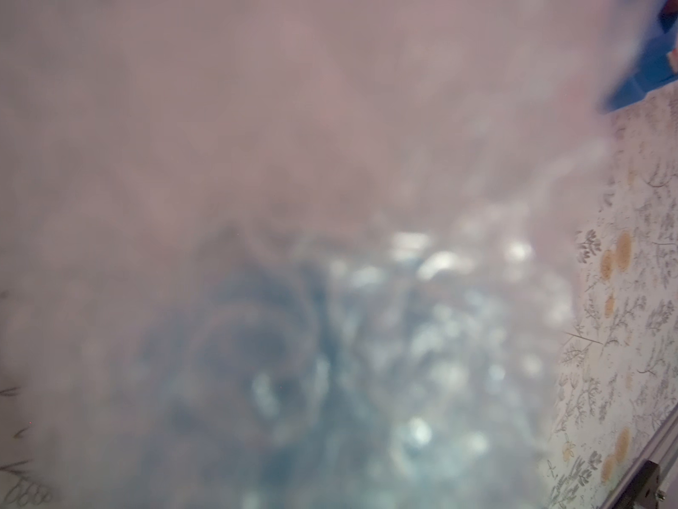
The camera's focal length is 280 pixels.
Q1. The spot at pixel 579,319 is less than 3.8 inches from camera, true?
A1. no

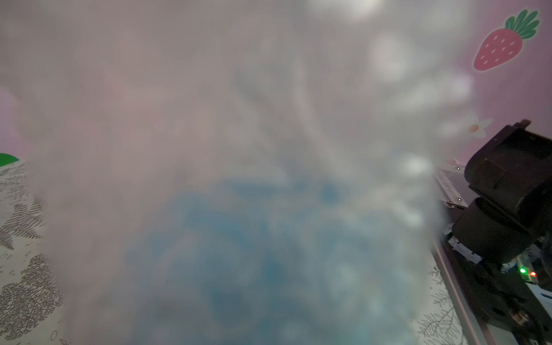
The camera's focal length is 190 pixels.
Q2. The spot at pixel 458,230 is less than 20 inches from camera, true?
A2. yes

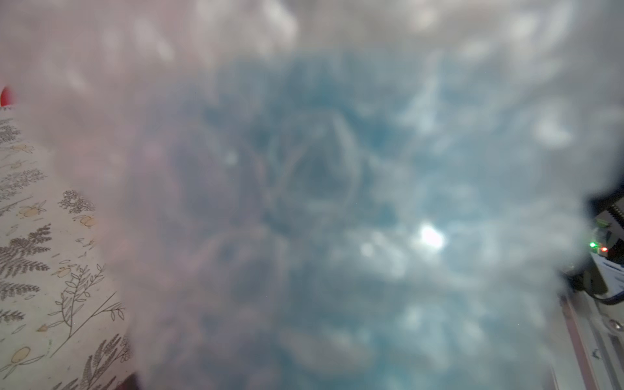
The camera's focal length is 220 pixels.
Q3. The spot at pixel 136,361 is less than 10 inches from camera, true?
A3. yes

